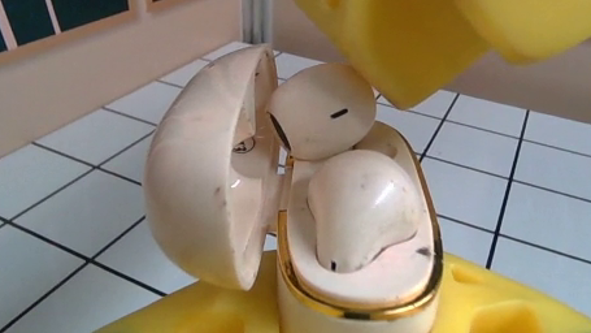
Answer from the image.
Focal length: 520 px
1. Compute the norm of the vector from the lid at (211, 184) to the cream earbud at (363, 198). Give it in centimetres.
around 1.9 cm
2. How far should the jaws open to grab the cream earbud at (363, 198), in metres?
around 0.014 m
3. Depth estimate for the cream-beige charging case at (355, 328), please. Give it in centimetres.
around 5.9 cm
